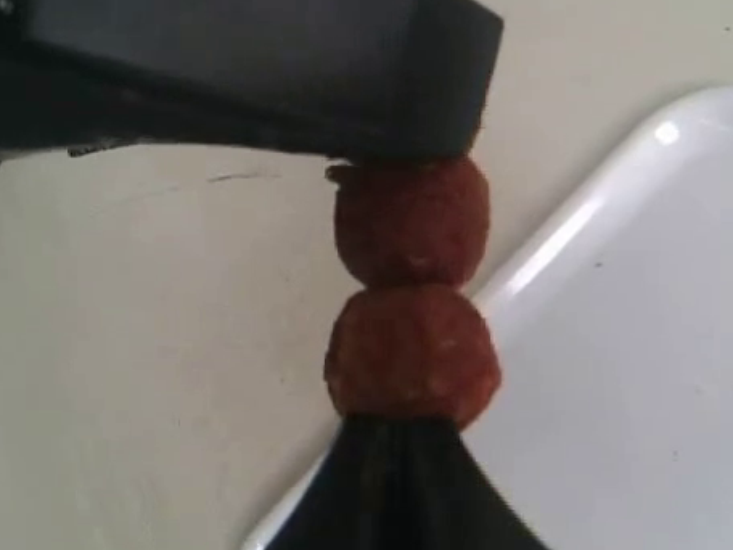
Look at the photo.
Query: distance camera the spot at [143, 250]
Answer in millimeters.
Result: 473
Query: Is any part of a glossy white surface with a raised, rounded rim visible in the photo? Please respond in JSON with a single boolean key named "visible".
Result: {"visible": true}
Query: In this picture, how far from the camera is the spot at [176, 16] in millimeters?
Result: 87
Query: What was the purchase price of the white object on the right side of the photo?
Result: Its purchase price cannot be determined from the photo.
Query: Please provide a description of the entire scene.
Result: Two rounded, reddish-brown items are held in a line between two dark gripper parts, one entering from the upper left and the other from the bottom. Behind them is a pale, off-white surface with a few dark marks. A glossy white tray or dish with a raised rim occupies the right side of the view.
